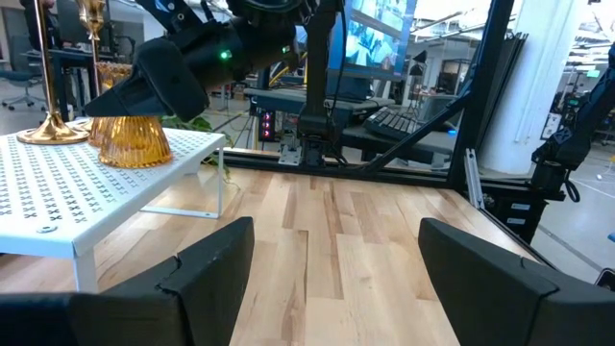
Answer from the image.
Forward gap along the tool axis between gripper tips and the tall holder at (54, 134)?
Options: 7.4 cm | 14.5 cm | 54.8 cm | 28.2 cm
28.2 cm

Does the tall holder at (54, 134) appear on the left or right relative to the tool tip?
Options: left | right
left

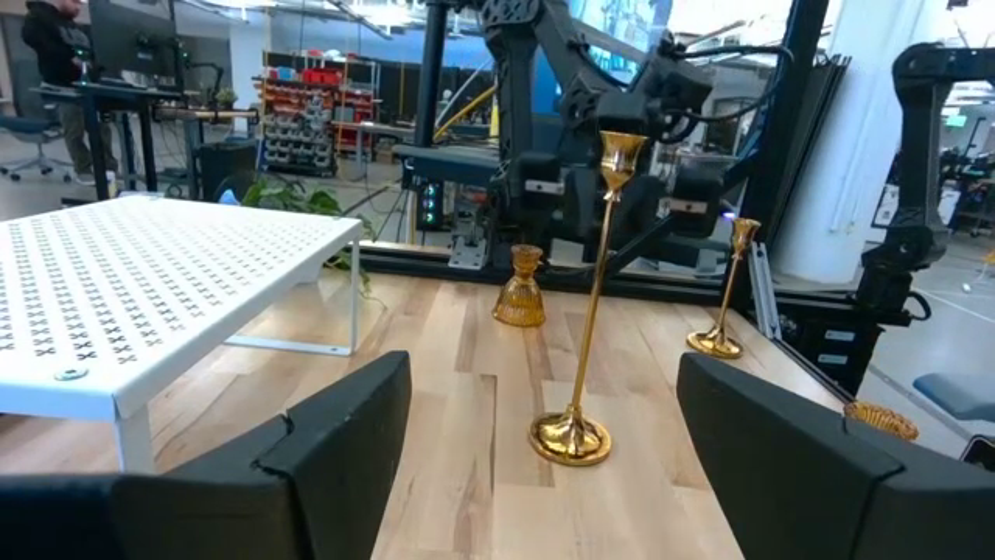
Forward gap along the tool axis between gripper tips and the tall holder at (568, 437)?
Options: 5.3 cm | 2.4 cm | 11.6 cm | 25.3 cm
25.3 cm

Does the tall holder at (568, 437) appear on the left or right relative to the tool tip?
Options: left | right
right

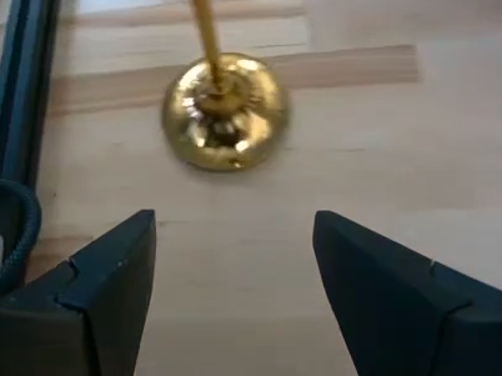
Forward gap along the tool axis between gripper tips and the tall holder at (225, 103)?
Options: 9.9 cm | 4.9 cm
9.9 cm

